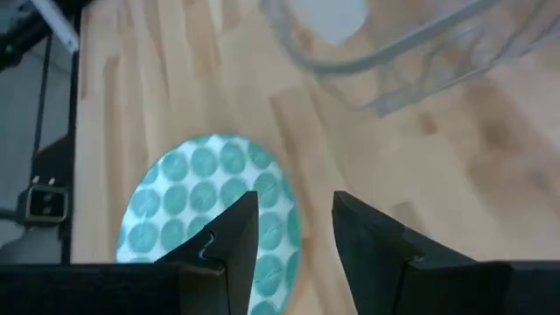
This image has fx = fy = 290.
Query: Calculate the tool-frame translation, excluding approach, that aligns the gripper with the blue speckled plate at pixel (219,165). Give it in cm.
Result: Left 7.2 cm, down 5.8 cm
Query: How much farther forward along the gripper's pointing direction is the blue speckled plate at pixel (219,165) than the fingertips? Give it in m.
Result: 0.178 m
